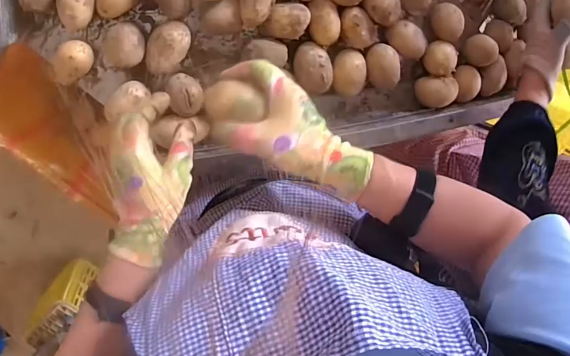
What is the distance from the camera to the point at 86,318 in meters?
0.336

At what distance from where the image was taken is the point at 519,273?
250 millimetres

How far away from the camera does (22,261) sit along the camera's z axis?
1369 mm

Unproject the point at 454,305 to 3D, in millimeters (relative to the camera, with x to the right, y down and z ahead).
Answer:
(120, 89, 250)

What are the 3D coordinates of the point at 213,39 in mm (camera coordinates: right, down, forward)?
(-85, -171, 471)

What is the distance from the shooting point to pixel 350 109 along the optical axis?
0.534 meters

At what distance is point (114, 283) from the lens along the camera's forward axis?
0.341m

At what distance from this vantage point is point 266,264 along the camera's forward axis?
264 millimetres

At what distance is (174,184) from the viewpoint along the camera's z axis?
0.357m

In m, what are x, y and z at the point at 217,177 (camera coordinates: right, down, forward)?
(-0.101, -0.001, 0.603)

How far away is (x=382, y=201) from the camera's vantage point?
0.361m

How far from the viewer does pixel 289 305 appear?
0.782 feet
